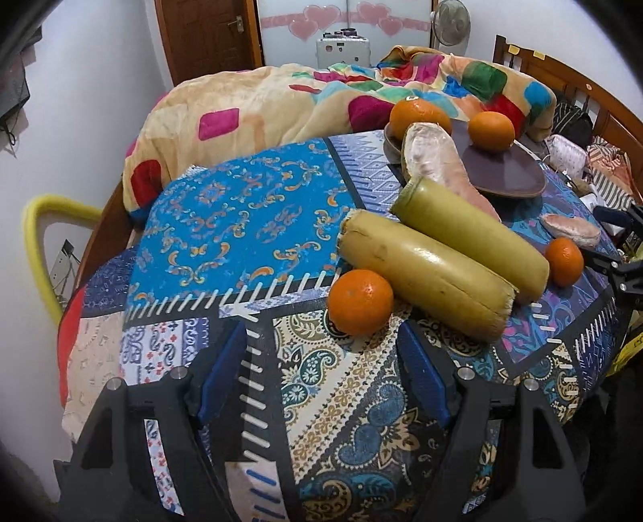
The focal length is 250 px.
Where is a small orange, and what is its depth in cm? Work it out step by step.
Location: (360, 300)
Endpoints: (327, 302), (393, 302)
Size in the image = 393 − 327 = 66 px
Physical size ≈ 3.2 cm
Depth = focal length × physical size / size in the image = 250 × 3.2 / 66 = 12.1 cm
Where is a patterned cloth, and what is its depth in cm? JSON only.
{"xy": [211, 120], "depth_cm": 42.9}
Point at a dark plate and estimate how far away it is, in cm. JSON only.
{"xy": [510, 174], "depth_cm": 20.5}
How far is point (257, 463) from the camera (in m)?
0.082
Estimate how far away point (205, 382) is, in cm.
6.8
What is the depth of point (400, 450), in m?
0.083
